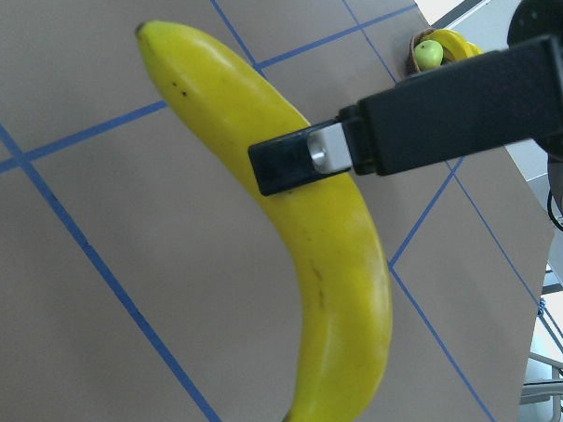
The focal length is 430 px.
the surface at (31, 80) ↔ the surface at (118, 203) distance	0.15m
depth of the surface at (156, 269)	0.46m
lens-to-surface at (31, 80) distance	0.45m
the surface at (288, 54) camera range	0.76m
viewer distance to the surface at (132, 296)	0.44m
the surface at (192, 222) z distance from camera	0.51m
